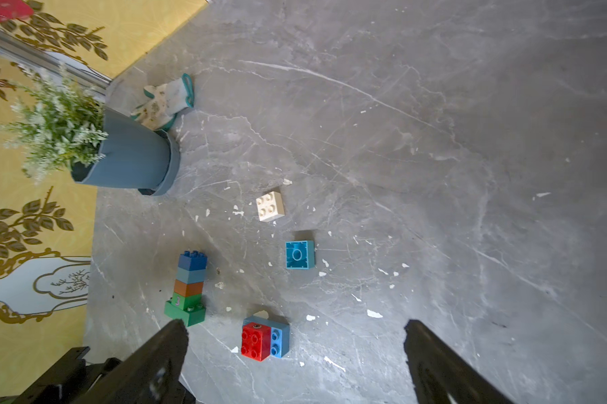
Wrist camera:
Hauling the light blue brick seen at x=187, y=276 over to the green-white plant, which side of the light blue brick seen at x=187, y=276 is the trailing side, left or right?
right
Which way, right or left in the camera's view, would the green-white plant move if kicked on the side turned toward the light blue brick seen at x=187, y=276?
left
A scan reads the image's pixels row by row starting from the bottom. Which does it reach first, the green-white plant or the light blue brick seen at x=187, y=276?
the light blue brick
